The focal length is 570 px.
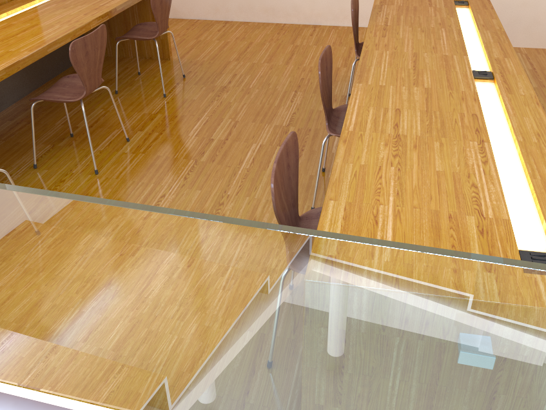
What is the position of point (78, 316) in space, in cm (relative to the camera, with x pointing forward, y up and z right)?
(160, -31, -54)

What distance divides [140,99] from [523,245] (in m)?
3.07

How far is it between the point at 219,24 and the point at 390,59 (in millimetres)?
3270

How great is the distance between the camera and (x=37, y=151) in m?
3.33

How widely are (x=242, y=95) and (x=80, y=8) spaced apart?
1178 millimetres

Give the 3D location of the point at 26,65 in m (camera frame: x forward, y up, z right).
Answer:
(2.88, 0.69, -1.22)

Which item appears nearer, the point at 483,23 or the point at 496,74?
the point at 496,74

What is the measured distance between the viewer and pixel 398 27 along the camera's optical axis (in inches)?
128

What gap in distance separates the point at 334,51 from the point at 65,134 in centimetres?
240

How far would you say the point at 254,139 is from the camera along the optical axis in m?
3.43

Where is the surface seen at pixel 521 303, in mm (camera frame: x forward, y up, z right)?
(1169, -203, 515)

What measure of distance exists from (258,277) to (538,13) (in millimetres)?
4909

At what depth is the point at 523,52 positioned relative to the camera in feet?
12.6

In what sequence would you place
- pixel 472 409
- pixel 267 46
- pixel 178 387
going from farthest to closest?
pixel 267 46
pixel 178 387
pixel 472 409

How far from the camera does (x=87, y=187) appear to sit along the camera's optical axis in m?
2.97

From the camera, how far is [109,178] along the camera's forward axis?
3045mm

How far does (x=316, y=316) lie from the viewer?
1.35 metres

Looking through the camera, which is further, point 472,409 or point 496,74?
point 496,74

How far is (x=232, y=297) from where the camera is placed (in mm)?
1393

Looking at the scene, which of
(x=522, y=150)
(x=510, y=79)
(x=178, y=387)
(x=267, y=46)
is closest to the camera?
(x=178, y=387)

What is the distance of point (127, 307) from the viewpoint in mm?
1520

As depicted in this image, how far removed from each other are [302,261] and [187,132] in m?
2.40

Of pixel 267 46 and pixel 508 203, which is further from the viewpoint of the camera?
pixel 267 46
